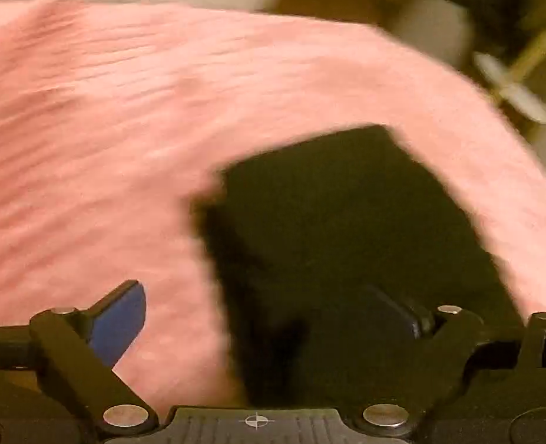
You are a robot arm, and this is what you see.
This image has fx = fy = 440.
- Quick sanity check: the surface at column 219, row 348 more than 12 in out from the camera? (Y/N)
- N
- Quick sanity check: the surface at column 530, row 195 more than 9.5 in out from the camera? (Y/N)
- Y
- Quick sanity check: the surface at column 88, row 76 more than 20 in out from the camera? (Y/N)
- N
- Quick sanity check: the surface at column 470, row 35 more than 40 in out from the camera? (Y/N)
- Y
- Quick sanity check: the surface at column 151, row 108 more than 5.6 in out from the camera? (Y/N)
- Y
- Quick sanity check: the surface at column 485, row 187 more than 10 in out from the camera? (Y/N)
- Y
